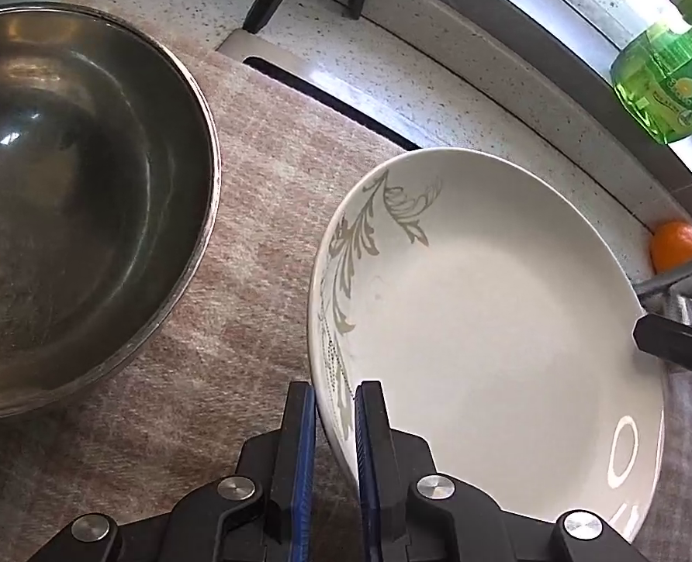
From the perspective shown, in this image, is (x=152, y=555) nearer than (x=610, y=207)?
Yes

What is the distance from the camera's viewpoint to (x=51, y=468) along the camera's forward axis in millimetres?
145

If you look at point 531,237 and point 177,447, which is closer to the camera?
point 177,447

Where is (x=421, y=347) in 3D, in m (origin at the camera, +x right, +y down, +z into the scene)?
(0.028, 0.025, 0.175)

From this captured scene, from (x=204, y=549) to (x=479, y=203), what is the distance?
0.177 metres

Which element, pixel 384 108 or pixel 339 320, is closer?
pixel 339 320

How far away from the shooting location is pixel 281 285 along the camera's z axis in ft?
0.698

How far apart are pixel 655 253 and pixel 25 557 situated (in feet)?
1.850

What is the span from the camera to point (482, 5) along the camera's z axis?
0.337 m

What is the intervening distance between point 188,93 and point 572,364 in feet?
0.635

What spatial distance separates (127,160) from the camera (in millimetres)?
149

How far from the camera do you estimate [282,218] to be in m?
0.225

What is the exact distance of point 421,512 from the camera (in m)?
0.075

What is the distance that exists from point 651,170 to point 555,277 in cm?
31.5

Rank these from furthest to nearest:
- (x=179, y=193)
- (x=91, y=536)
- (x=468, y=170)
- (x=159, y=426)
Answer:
(x=468, y=170)
(x=159, y=426)
(x=179, y=193)
(x=91, y=536)

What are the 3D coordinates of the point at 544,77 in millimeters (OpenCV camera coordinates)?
(178, -181, 372)

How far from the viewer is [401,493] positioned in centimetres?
7.8

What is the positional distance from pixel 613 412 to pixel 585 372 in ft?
0.080

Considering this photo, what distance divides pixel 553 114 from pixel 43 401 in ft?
1.437

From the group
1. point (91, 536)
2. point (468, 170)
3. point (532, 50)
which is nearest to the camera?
point (91, 536)

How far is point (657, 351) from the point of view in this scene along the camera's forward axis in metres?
0.189

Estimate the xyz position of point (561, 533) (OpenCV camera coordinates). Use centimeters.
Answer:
(3.6, 4.2, 6.5)

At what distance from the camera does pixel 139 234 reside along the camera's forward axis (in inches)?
5.68
